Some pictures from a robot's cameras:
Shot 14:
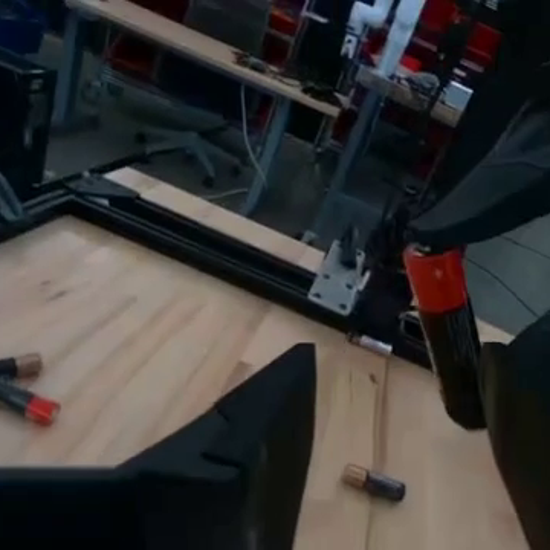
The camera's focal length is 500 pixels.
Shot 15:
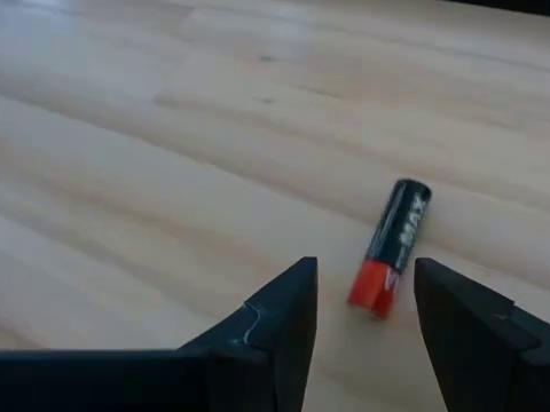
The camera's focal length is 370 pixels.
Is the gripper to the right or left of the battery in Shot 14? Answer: Left
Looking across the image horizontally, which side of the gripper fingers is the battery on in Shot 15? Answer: Right
